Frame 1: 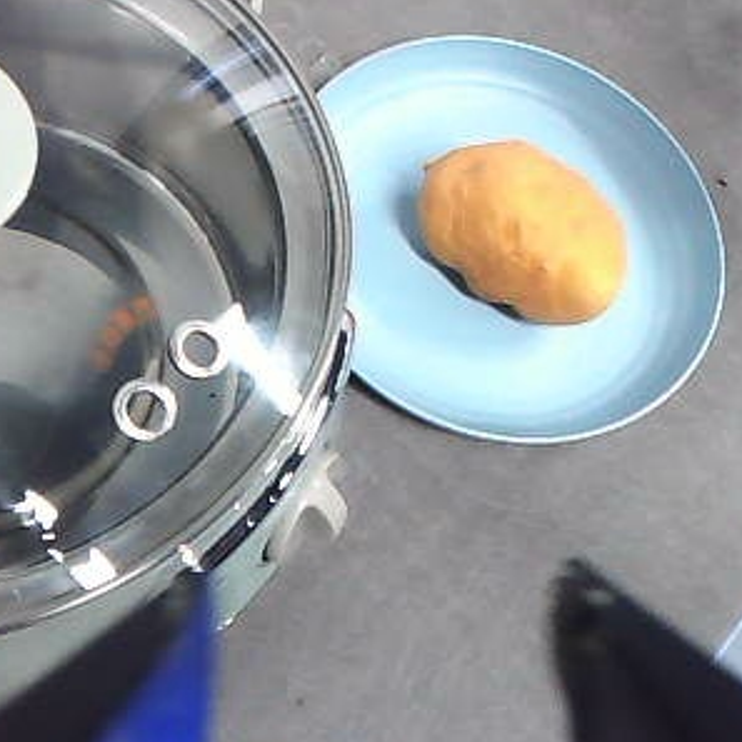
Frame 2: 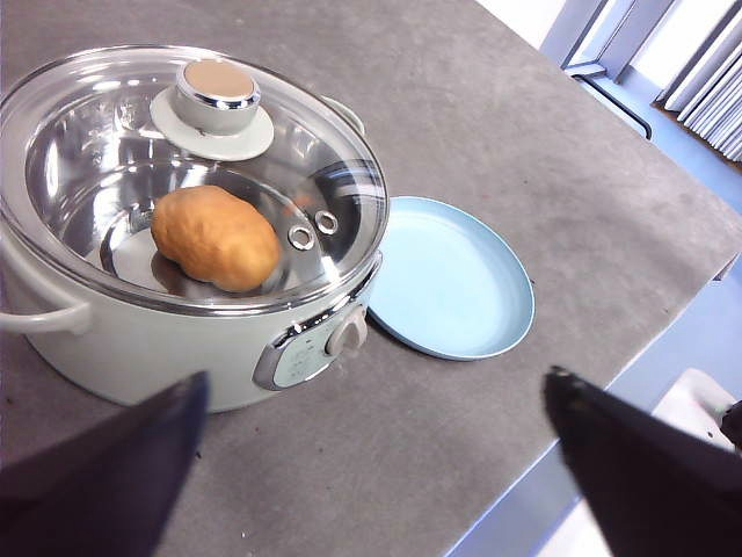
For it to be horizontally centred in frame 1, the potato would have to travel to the left.
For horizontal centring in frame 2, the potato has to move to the right.
